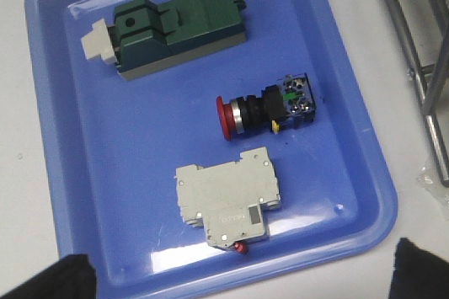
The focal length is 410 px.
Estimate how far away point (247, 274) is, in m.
0.304
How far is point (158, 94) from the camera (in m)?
0.377
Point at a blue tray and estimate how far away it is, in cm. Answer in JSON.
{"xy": [118, 135], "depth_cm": 37.3}
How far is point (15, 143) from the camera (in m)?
0.390
